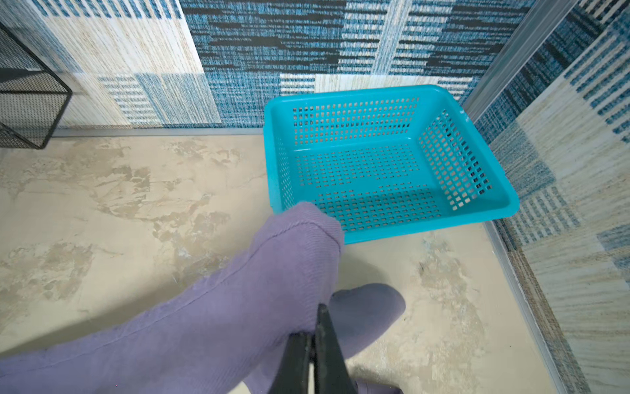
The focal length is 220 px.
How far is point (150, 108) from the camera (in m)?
0.474
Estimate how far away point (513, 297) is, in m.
0.359
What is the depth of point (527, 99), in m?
0.396
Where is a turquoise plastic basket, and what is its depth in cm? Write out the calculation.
Position in the image: (270, 154)
Opposite edges: (267, 174), (492, 153)
Span in pixels = √((492 − 267)² + (174 − 153)²) = 226 px
True span ≈ 36.1 cm
Distance = focal length × true span / span in pixels = 220 × 36.1 / 226 = 35.1 cm
